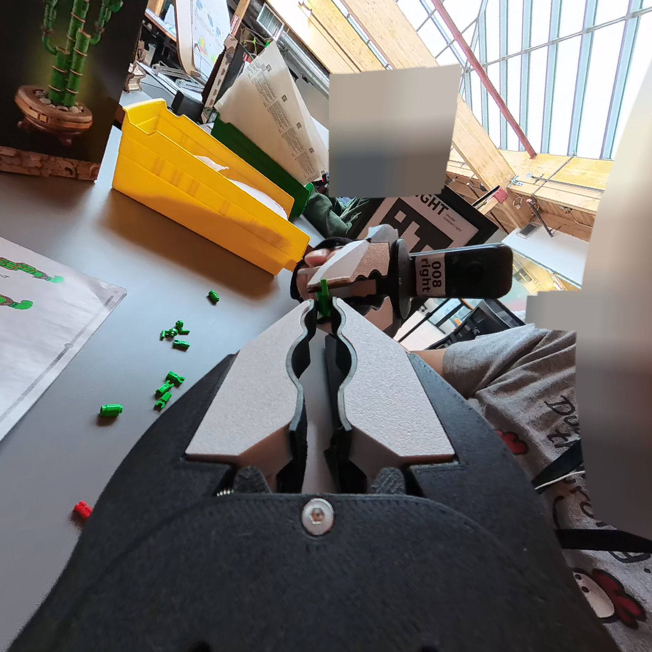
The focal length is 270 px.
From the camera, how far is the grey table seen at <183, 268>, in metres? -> approx. 0.354 m
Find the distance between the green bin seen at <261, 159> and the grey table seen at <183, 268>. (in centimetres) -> approx. 49.5 cm
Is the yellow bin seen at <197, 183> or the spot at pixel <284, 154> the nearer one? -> the yellow bin seen at <197, 183>
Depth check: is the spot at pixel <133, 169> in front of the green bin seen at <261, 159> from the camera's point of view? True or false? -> true
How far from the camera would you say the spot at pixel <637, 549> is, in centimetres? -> approx. 20.0 cm
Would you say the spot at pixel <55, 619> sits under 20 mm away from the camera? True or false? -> false
